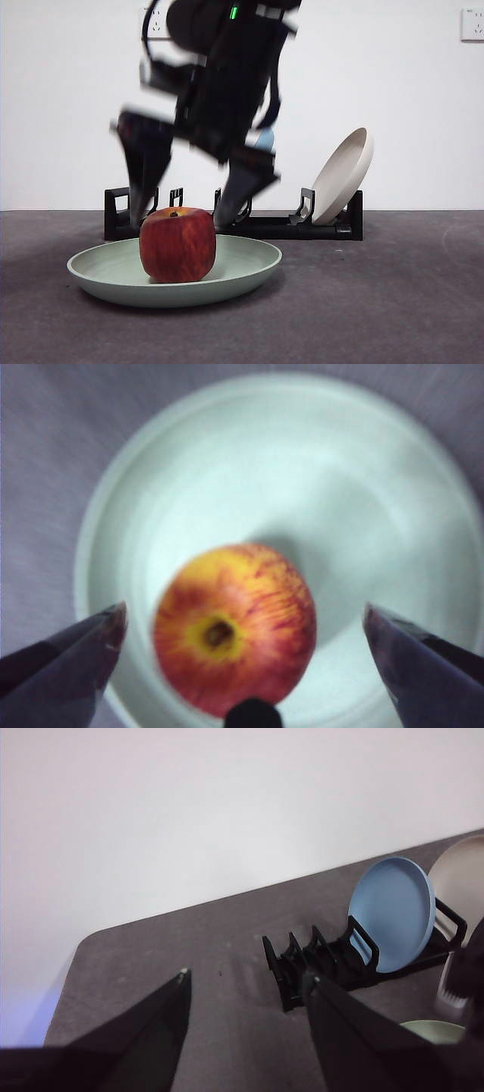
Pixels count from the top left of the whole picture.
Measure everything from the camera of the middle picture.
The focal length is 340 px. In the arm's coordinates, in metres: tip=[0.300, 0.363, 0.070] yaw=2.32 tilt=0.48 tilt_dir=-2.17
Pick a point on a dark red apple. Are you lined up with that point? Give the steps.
Dark red apple: at (235, 626)
Spot straight below the gripper: (247, 611)
Gap right in the picture ≈ -0.003 m
Gap up in the picture ≈ -0.004 m
Picture right, in the arm's axes = (cos(yaw), sin(yaw)) = (cos(2.32), sin(2.32)) = (-0.681, 0.732)
Picture up, in the arm's axes = (-sin(yaw), cos(yaw)) = (-0.732, -0.681)
Move = gap right × picture right + gap up × picture up = -0.003 × (-0.681, 0.732) + (-0.004) × (-0.732, -0.681) = (0.005, 0.001) m
New position = tip + move = (0.300, 0.363) + (0.005, 0.001) = (0.305, 0.364) m
Distance to move = √(0.005² + 0.001²) = 0.005 m
Lined up (within 0.02 m)? 0.005 < 0.02, so yes
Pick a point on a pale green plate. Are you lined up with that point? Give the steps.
Pale green plate: at (364, 500)
Spot straight below the gripper: (247, 611)
Gap right in the picture ≈ 0.055 m
Gap up in the picture ≈ 0.054 m
Picture right, in the arm's axes = (cos(yaw), sin(yaw)) = (cos(2.32), sin(2.32)) = (-0.681, 0.732)
Picture up, in the arm's axes = (-sin(yaw), cos(yaw)) = (-0.732, -0.681)
Move = gap right × picture right + gap up × picture up = 0.055 × (-0.681, 0.732) + 0.054 × (-0.732, -0.681) = (-0.077, 0.003) m
New position = tip + move = (0.300, 0.363) + (-0.077, 0.003) = (0.223, 0.366) m
Distance to move = √((-0.077)² + 0.003²) = 0.077 m
Lined up (within 0.02 m)? 0.077 ≥ 0.02, so no
